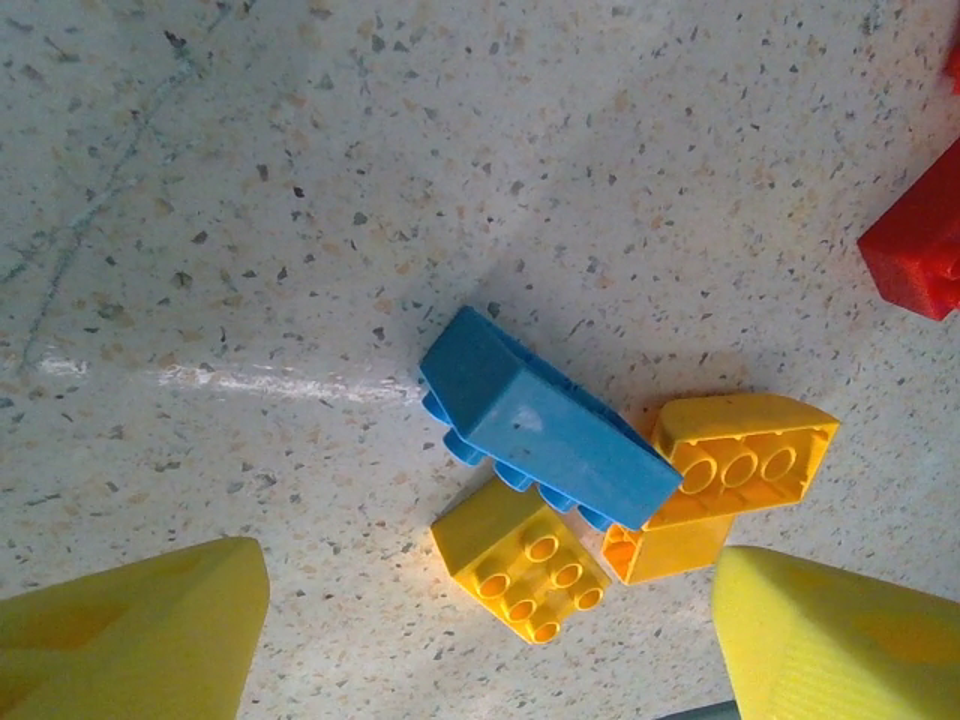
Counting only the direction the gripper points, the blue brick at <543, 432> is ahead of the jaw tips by 0.03 metres.
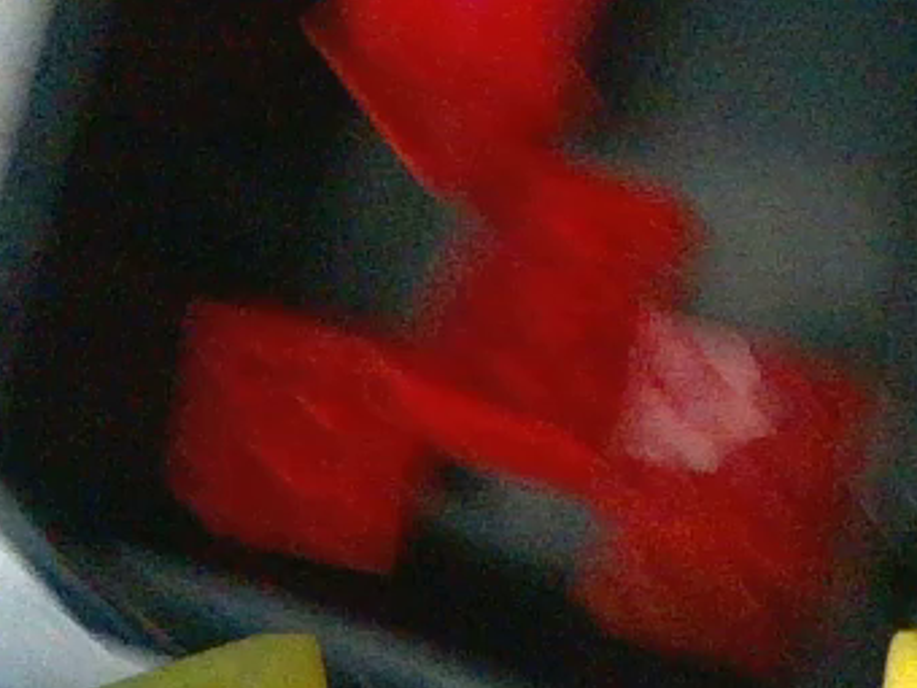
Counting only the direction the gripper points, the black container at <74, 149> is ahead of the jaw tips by 0.06 metres.
